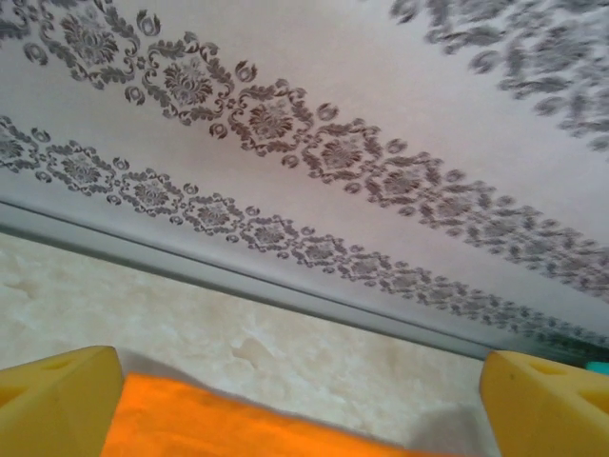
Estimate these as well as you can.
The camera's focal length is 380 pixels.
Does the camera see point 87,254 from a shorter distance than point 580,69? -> No
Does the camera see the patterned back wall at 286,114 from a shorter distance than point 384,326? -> Yes
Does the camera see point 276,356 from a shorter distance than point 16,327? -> No
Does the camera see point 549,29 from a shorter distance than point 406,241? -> Yes
